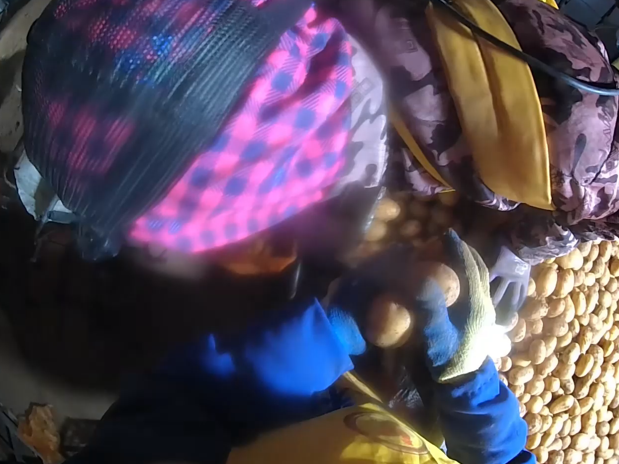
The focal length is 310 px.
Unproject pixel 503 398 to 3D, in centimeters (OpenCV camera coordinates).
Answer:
(20.9, 18.0, 24.2)

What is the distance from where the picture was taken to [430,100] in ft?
0.537

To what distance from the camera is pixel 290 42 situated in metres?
0.129

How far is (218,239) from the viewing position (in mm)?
206

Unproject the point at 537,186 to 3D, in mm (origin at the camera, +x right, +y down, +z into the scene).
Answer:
(145, -28, 153)

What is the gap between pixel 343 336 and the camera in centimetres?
29.5

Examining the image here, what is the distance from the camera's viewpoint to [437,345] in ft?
0.821

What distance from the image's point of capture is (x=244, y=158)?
13.5cm

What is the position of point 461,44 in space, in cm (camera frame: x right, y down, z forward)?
(8.9, -10.9, 13.7)

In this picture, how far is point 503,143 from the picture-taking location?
0.151 metres

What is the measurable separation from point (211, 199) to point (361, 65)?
12.1 cm

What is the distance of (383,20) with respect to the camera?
0.497 feet

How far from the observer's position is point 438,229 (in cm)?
61.2

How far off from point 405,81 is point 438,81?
2.1 centimetres
